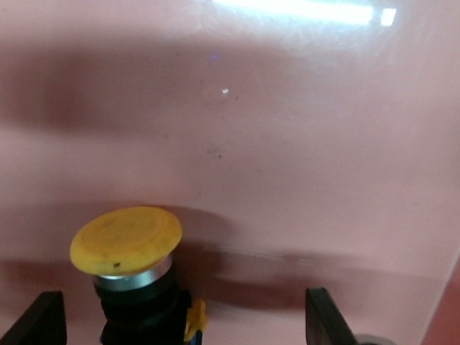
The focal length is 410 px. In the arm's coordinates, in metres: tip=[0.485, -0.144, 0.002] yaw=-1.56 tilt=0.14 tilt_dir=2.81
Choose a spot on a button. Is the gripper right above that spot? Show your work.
Button: pixel (142, 310)
Where the gripper would land: (186, 308)
Error right in the picture ≈ -0.014 m
Error up in the picture ≈ 0.010 m
Picture right, in the arm's axes = (cos(yaw), sin(yaw)) = (cos(-1.56), sin(-1.56)) = (0.011, -1.000)
Picture up, in the arm's axes = (-sin(yaw), cos(yaw)) = (1.000, 0.011)
Move = error right × picture right + error up × picture up = -0.014 × (0.011, -1.000) + 0.010 × (1.000, 0.011) = (0.010, 0.014) m
New position = tip + move = (0.485, -0.144) + (0.010, 0.014) = (0.495, -0.130) m
Length of the move = √(0.010² + 0.014²) = 0.017 m
Lined up (within 0.02 m)? 0.017 < 0.02, so yes
